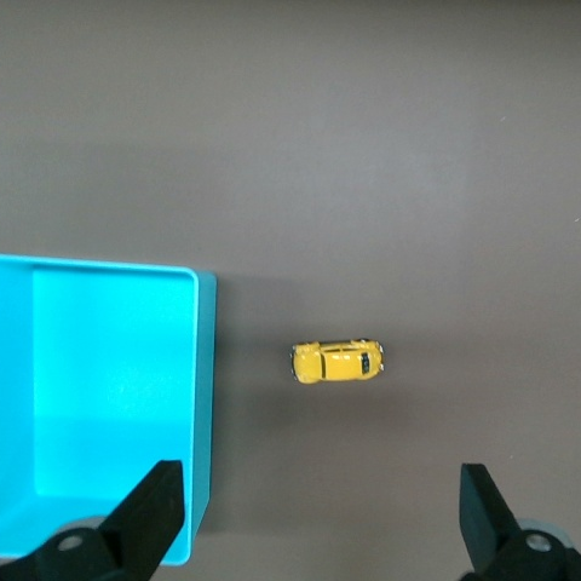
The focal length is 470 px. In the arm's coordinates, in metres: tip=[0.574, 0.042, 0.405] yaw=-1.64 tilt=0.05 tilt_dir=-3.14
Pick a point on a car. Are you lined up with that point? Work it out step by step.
Car: pixel (339, 361)
Spot straight below the gripper: (344, 298)
Offset right in the image ~ -0.007 m
Offset up in the image ~ -0.065 m
Image right, in the arm's axes = (cos(yaw), sin(yaw)) = (cos(-1.64), sin(-1.64)) = (-0.069, -0.998)
Image up, in the arm's axes = (-sin(yaw), cos(yaw)) = (0.998, -0.069)
Move = offset right * image right + offset up * image up = -0.007 * (-0.069, -0.998) + (-0.065) * (0.998, -0.069) = (-0.064, 0.011) m
Target = tip + move = (0.574, 0.042) + (-0.064, 0.011) = (0.510, 0.053) m
Length of the move = sqrt((-0.064)**2 + 0.011**2) = 0.065 m
Lined up (within 0.02 m)? 0.065 >= 0.02, so no
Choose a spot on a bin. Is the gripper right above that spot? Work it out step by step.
Bin: pixel (201, 401)
Spot straight below the gripper: (344, 298)
Offset right in the image ~ -0.158 m
Offset up in the image ~ -0.100 m
Image right, in the arm's axes = (cos(yaw), sin(yaw)) = (cos(-1.64), sin(-1.64)) = (-0.069, -0.998)
Image up, in the arm's axes = (-sin(yaw), cos(yaw)) = (0.998, -0.069)
Move = offset right * image right + offset up * image up = -0.158 * (-0.069, -0.998) + (-0.100) * (0.998, -0.069) = (-0.089, 0.165) m
Target = tip + move = (0.574, 0.042) + (-0.089, 0.165) = (0.485, 0.207) m
Length of the move = sqrt((-0.089)**2 + 0.165**2) = 0.187 m
Lined up (within 0.02 m)? 0.187 >= 0.02, so no
